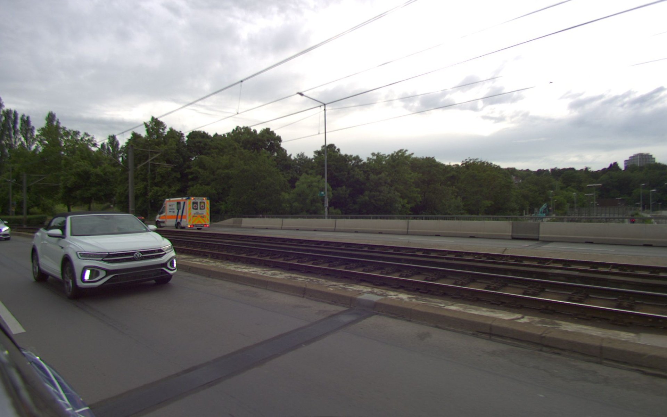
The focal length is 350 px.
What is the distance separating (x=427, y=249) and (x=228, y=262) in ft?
22.2

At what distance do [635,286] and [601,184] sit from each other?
50.9 m

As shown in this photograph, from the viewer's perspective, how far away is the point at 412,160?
59650mm

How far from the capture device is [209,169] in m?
53.5

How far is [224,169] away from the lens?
159 ft

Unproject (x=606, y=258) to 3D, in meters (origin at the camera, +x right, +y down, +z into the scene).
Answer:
(7.76, 1.38, 9.68)

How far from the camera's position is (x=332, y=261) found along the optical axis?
403 inches

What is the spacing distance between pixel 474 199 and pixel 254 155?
152 feet

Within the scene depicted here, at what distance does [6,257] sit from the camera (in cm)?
1274

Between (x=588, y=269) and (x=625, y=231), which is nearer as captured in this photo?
(x=588, y=269)

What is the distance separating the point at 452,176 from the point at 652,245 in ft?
210

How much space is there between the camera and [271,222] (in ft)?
101

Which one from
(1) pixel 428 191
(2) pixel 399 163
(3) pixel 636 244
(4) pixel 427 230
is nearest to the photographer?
(3) pixel 636 244

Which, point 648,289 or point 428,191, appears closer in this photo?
point 648,289

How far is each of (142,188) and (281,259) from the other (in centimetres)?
4698

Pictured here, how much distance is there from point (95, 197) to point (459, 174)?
7166 centimetres

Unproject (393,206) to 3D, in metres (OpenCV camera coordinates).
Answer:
(8.26, -0.11, 43.72)

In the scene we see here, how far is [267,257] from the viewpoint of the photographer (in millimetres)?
11750

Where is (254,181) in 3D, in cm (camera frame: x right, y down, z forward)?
(-810, -276, 3820)

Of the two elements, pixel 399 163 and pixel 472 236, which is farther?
pixel 399 163

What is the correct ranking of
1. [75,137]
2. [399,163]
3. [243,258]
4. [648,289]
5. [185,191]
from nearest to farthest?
1. [648,289]
2. [243,258]
3. [399,163]
4. [185,191]
5. [75,137]

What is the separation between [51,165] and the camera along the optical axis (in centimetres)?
6066

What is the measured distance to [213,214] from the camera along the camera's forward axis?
28.1m
